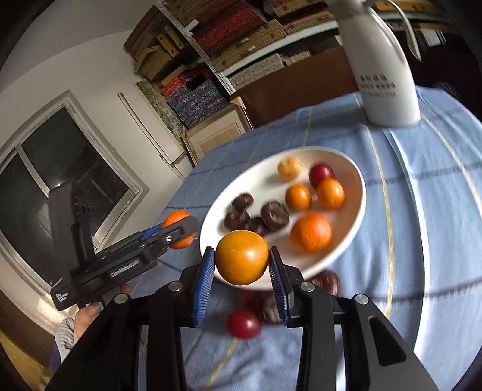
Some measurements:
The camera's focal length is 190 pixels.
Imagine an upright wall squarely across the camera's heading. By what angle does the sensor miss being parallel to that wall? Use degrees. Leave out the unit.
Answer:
30
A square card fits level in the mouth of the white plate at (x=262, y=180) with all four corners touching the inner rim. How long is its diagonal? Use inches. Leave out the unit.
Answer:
9.7
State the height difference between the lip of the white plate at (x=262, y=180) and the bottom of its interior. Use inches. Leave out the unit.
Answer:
1.3
